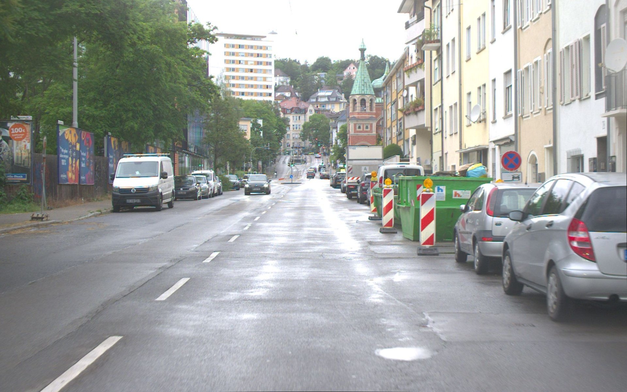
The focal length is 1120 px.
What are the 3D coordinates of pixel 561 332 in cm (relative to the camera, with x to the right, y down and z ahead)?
(254, 141, 1135)

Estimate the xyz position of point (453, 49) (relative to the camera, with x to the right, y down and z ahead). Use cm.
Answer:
(767, -765, 6030)

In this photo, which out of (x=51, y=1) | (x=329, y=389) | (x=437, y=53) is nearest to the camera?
(x=329, y=389)

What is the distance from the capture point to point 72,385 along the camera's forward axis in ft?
26.9

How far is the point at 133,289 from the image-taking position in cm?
1455

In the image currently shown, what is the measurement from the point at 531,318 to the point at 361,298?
2457 mm

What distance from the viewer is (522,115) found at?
4213 centimetres

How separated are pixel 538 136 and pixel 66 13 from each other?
1746 centimetres

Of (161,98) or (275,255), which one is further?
(161,98)

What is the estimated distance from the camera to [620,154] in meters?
27.8

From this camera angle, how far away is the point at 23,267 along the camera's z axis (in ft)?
58.0

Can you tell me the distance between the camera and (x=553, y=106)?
3613 centimetres

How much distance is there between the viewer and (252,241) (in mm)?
23549

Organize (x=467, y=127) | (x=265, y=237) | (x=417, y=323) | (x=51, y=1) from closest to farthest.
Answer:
(x=417, y=323)
(x=265, y=237)
(x=51, y=1)
(x=467, y=127)

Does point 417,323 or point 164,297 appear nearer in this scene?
point 417,323

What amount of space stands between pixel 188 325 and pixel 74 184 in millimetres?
39639

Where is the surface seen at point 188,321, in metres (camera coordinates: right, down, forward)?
(-1.29, 1.35, 11.71)

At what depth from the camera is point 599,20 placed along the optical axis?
100 ft

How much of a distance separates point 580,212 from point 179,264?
8102 millimetres

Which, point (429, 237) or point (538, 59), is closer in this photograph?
point (429, 237)

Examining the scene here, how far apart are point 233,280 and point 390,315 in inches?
153

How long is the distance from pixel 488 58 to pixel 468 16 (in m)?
5.58

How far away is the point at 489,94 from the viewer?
50.0 meters
